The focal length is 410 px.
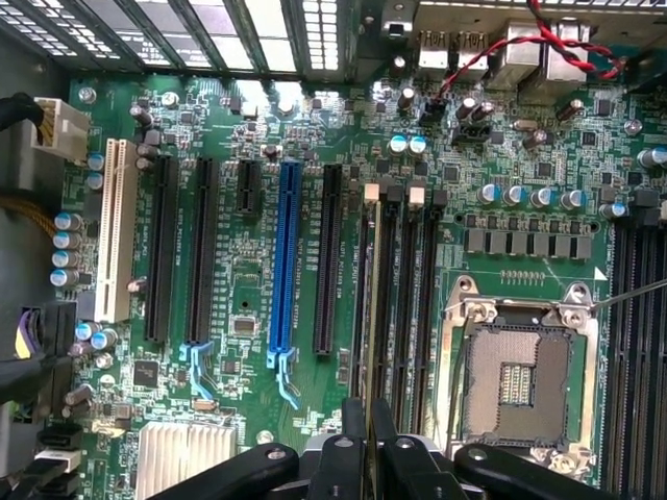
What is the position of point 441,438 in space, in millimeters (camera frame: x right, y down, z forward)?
(54, 90, 201)

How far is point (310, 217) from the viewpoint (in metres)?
0.204

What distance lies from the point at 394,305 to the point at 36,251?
176 millimetres

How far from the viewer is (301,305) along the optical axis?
204 millimetres

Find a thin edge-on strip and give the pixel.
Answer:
[370, 311]

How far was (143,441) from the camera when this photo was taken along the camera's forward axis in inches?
7.73

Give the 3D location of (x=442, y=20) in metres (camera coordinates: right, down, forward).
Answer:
(0.048, -0.103, 0.178)

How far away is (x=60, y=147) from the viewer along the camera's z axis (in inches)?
7.34

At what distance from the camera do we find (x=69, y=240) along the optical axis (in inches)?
7.75

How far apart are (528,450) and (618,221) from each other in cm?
12.1

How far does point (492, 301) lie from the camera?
0.199 metres

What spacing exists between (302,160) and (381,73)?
0.059 meters

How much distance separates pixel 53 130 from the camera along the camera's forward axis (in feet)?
0.593

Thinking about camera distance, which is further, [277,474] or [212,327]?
[212,327]

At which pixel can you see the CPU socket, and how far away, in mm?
(518, 381), 201 mm

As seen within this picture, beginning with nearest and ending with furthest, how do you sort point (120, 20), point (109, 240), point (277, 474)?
point (277, 474), point (120, 20), point (109, 240)

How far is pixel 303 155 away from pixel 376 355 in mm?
106

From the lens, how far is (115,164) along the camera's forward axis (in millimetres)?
191

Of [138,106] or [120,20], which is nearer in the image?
[120,20]
